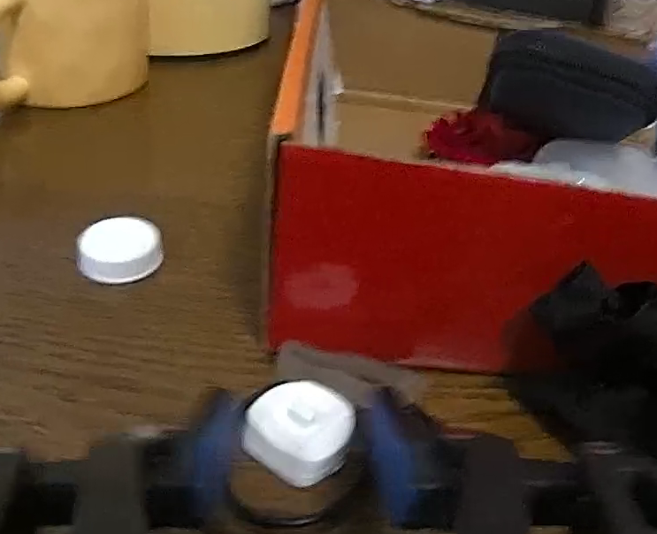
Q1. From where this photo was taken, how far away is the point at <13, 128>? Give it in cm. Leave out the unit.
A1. 32.2

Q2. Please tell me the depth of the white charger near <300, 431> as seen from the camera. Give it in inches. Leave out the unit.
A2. 5.7

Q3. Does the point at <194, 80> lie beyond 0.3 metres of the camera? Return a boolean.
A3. true

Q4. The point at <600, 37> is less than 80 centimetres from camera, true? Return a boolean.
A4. true

